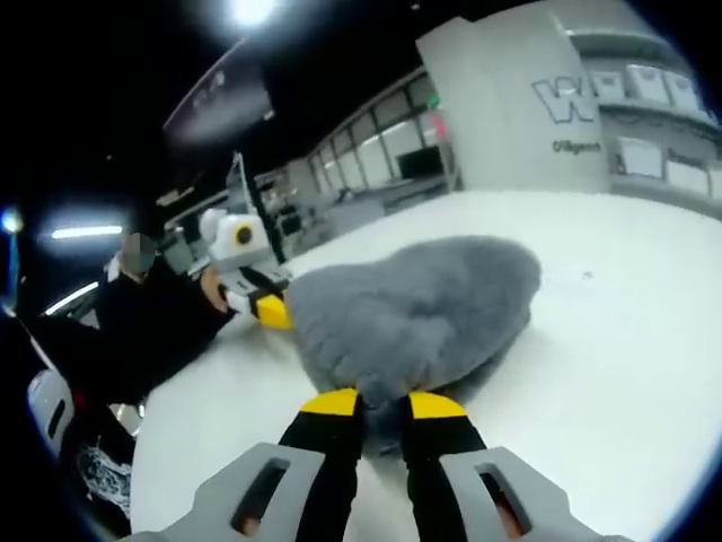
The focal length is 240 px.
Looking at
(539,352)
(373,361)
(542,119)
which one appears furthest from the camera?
(542,119)

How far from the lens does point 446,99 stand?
6.532 ft

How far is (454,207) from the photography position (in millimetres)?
732

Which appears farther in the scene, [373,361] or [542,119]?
[542,119]

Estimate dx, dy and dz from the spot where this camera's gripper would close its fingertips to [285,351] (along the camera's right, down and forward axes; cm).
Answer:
(-12.0, 2.9, 14.1)

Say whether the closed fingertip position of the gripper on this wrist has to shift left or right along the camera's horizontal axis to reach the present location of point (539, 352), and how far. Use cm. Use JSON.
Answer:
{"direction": "right", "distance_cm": 12.1}

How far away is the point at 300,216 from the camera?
4632mm

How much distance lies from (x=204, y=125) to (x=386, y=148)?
4015mm

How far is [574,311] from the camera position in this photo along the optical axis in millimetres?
172

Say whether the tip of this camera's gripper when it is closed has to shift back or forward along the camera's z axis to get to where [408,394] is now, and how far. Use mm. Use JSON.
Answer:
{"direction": "back", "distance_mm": 27}

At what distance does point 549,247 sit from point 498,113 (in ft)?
7.723

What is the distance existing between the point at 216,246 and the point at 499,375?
1.028 ft

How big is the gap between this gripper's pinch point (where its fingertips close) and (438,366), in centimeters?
3.0

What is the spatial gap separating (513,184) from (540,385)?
253.2 cm

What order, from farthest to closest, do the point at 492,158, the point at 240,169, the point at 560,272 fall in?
the point at 492,158
the point at 240,169
the point at 560,272

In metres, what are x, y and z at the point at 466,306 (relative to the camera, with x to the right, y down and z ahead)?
(0.055, 0.015, 0.138)

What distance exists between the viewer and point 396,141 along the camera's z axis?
3.705 meters

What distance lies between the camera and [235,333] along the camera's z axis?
35.8cm

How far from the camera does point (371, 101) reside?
11.418 ft

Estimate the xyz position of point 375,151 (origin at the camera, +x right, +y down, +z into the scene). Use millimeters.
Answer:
(-1, -2539, 4199)

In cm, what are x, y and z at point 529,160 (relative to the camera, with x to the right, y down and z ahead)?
(151.5, -118.7, 177.4)

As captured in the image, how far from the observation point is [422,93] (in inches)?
109.66

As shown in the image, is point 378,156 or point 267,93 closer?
point 267,93

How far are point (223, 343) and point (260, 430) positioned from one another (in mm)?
232

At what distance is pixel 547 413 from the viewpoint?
0.107 m

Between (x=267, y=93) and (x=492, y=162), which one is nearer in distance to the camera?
(x=267, y=93)

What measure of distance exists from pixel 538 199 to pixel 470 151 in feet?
6.628
